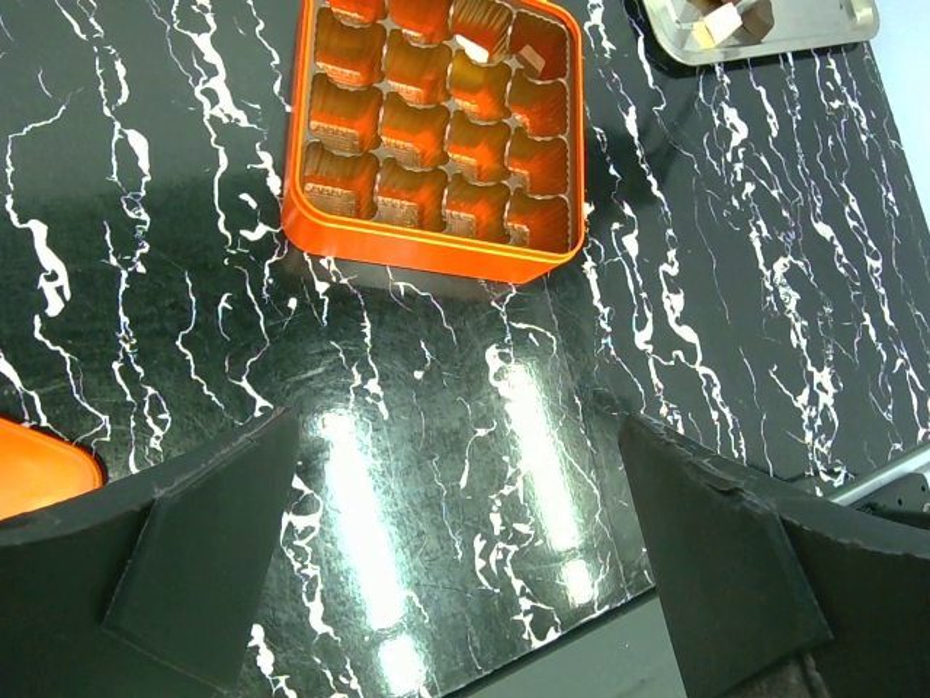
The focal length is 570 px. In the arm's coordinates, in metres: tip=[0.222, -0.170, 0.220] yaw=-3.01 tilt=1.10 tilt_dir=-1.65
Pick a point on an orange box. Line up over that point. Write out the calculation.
Orange box: at (438, 141)
Where the gripper would land: (325, 445)
Gap right in the image ≈ 0.055 m
Gap up in the image ≈ 0.195 m
Image right, in the arm's axes = (cos(yaw), sin(yaw)) = (cos(-3.01), sin(-3.01)) = (-0.991, -0.131)
Image up, in the arm's axes = (-sin(yaw), cos(yaw)) = (0.131, -0.991)
Move = gap right × image right + gap up × image up = 0.055 × (-0.991, -0.131) + 0.195 × (0.131, -0.991) = (-0.029, -0.200) m
Target = tip + move = (0.222, -0.170) + (-0.029, -0.200) = (0.193, -0.370) m
Distance to move = √((-0.029)² + (-0.200)²) = 0.202 m
Lined up before the move (within 0.02 m)? 0.202 ≥ 0.02, so no
